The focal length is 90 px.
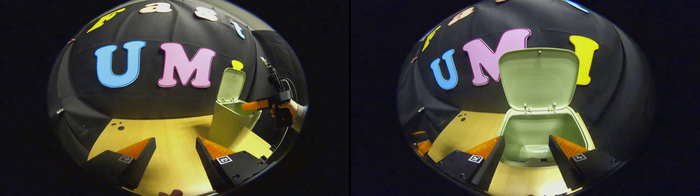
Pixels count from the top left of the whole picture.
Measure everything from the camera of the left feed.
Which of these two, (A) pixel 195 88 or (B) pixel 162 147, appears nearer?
(B) pixel 162 147

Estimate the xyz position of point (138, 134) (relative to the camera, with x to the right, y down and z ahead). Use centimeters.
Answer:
(-24.3, 25.4, 50.1)

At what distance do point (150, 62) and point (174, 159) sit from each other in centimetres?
57.3

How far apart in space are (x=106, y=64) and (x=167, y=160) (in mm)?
650

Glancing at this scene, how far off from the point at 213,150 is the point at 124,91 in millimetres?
547

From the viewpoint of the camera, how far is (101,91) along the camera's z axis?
1.372 feet

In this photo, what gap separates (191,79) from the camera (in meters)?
0.53

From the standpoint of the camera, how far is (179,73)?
19.20 inches

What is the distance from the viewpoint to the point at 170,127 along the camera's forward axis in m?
0.60

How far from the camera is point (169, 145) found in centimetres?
43.5

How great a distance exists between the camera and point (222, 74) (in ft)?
1.79

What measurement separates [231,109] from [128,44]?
729mm

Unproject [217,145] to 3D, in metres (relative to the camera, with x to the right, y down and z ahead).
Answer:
(0.062, 0.077, 0.102)

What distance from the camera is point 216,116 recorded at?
388 mm

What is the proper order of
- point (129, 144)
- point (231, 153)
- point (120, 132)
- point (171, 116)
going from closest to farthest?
point (231, 153), point (129, 144), point (120, 132), point (171, 116)

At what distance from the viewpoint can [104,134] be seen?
42.2cm

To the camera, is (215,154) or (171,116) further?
(171,116)
